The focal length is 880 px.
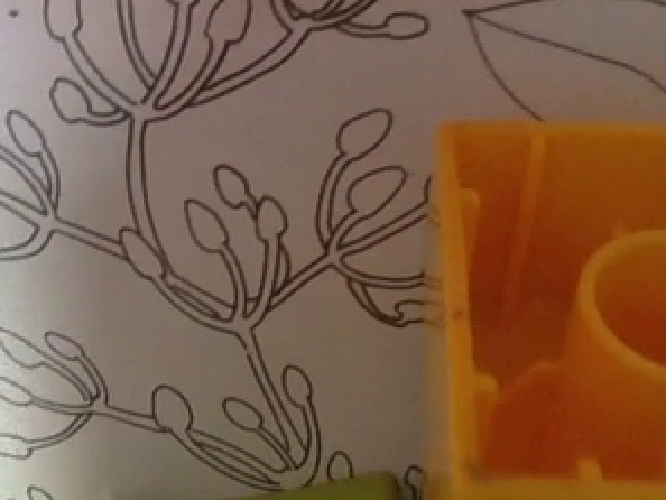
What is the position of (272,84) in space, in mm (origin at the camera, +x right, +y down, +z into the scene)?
(-5, -15, 78)

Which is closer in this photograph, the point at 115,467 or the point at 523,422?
the point at 523,422

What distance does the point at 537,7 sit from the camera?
74 millimetres

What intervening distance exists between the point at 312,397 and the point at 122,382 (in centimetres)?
2.0

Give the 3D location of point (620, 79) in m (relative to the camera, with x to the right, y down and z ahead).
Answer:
(0.024, -0.015, 0.076)

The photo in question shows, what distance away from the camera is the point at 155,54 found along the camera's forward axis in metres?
0.077

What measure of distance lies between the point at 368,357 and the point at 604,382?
2.8 cm

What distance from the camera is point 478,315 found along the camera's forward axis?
3.24 inches

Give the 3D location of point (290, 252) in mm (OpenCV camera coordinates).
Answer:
(-4, 0, 84)

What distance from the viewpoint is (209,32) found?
0.251 ft

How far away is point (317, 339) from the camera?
0.088 meters

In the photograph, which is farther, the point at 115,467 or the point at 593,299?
the point at 115,467

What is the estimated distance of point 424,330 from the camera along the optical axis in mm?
87

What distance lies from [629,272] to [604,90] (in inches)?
0.63

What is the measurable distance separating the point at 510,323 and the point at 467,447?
0.88 inches

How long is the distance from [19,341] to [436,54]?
0.051 m

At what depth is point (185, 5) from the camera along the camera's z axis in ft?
0.248

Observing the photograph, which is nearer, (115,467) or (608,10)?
(608,10)

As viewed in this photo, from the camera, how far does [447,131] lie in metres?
0.078

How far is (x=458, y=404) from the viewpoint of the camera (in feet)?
0.210
